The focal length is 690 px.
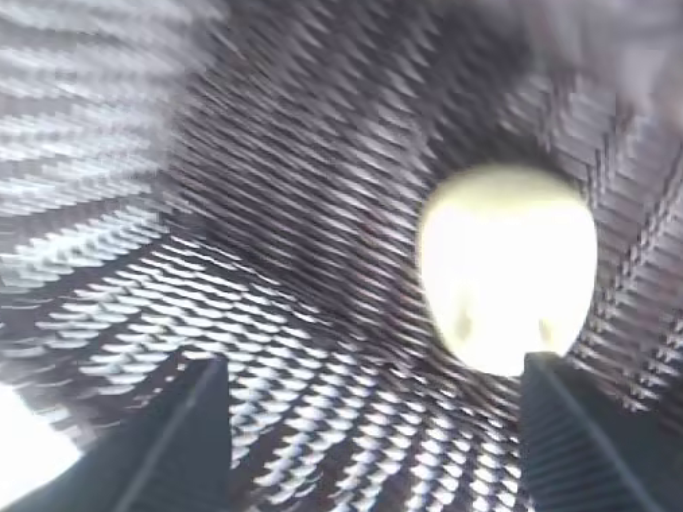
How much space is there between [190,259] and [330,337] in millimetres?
58

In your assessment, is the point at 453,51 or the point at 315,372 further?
the point at 315,372

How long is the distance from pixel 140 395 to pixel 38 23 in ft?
0.368

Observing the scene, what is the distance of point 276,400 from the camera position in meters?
0.230

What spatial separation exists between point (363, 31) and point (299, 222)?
6.7cm

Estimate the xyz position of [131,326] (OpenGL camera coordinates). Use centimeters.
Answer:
(-6.9, -2.3, -23.1)

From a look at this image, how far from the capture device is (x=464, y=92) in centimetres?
20.5

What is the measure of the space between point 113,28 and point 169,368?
0.357 ft

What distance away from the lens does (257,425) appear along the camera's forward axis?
221 millimetres

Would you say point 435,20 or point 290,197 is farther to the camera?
point 290,197

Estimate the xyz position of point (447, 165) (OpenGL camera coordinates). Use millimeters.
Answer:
(33, 28, -213)

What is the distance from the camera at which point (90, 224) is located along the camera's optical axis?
24.0cm

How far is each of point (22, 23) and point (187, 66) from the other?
0.172ft

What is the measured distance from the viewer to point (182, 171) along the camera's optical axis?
24.6cm

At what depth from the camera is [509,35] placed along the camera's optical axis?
0.195 meters

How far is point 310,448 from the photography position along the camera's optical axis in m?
0.223

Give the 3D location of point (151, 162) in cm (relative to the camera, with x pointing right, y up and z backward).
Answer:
(-6.7, 3.3, -24.5)

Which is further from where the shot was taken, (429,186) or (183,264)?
(183,264)

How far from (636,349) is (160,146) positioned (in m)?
0.171

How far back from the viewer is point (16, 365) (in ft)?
0.675

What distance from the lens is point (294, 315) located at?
24.7 centimetres
